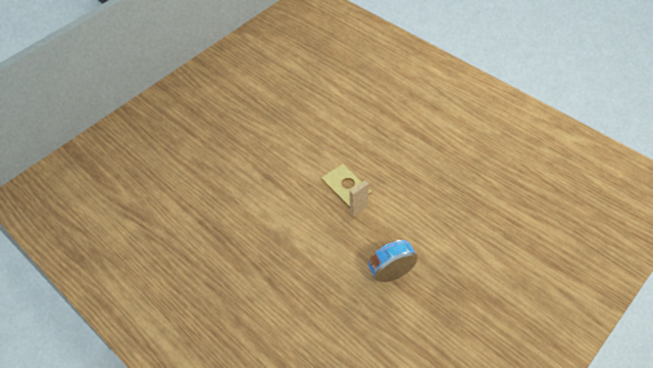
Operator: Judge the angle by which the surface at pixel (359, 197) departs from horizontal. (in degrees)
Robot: approx. 90 degrees
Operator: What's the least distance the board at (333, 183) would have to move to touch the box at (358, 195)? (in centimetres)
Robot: approx. 0.8 cm
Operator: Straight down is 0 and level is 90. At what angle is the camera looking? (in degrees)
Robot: approx. 37 degrees
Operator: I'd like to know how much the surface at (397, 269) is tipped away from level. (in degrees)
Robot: approx. 90 degrees
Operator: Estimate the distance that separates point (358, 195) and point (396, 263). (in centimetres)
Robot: approx. 16.2 cm
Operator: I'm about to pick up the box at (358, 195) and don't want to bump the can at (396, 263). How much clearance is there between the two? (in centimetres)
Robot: approx. 12.3 cm
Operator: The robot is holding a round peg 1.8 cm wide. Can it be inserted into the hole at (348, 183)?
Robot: yes
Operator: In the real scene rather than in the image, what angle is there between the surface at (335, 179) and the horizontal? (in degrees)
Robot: approx. 1 degree
